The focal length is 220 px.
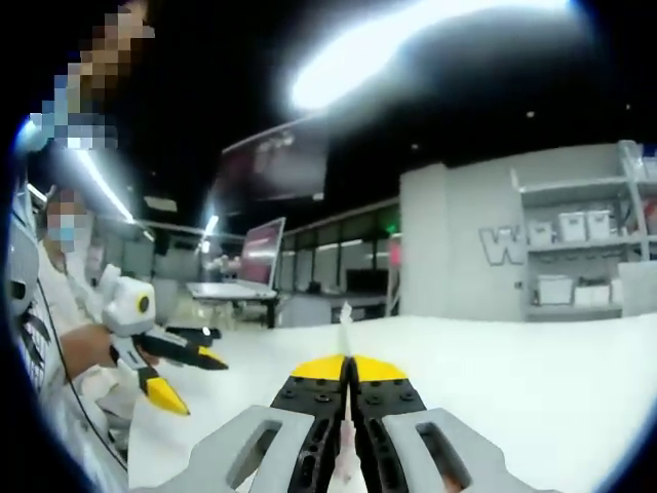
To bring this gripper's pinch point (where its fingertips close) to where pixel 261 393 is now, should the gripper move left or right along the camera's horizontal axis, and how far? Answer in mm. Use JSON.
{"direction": "left", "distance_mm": 137}

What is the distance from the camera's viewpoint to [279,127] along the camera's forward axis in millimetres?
739

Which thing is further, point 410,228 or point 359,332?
point 410,228

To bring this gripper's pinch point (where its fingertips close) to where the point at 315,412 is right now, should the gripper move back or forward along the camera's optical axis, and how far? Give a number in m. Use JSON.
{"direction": "back", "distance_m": 0.073}

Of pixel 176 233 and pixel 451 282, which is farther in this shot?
pixel 176 233

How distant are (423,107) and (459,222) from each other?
67.09 inches

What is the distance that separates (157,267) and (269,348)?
13.991 feet

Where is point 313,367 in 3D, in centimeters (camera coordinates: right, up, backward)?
(-1.4, -5.1, -8.7)

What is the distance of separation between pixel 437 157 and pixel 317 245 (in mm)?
3071

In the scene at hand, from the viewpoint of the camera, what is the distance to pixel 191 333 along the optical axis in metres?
0.44

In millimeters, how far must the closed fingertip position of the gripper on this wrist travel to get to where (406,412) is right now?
74

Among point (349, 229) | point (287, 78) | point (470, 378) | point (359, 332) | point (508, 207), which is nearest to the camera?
point (470, 378)

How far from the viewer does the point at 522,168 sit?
86.97 inches

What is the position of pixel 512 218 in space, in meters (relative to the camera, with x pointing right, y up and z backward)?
(2.362, 0.494, -2.346)

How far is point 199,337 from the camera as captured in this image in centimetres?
43.3

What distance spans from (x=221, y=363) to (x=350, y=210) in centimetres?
430.1

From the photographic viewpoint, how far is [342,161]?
340.9cm

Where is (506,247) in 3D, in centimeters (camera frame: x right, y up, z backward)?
(223.9, 9.0, -238.8)

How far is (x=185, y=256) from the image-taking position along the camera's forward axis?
3594 millimetres

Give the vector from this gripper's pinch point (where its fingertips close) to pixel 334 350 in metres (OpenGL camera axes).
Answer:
(-0.037, -0.200, -0.404)

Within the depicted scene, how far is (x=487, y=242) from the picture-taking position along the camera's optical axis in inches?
101.77

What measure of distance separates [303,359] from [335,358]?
398mm

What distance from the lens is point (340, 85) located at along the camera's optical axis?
1602 mm

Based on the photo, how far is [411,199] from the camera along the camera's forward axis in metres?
3.23

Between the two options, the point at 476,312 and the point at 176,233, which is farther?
the point at 176,233

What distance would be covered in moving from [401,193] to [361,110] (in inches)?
60.05

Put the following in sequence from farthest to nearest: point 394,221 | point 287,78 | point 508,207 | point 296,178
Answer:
1. point 394,221
2. point 508,207
3. point 287,78
4. point 296,178
